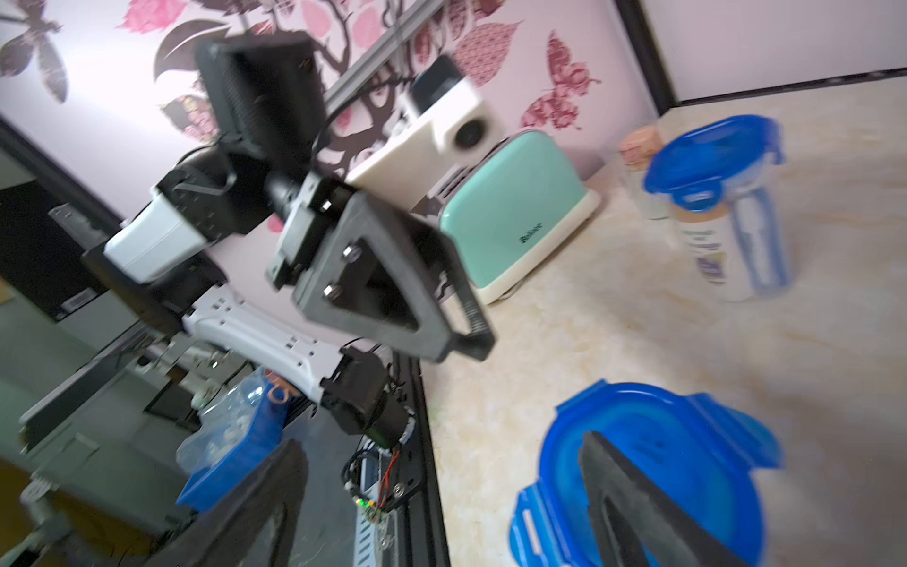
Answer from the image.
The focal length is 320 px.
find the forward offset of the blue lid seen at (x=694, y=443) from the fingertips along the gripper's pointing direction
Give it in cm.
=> 3.2
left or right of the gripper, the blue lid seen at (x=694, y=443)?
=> right
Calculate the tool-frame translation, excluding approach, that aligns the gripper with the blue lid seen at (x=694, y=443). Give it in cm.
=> right 11.0 / down 3.7
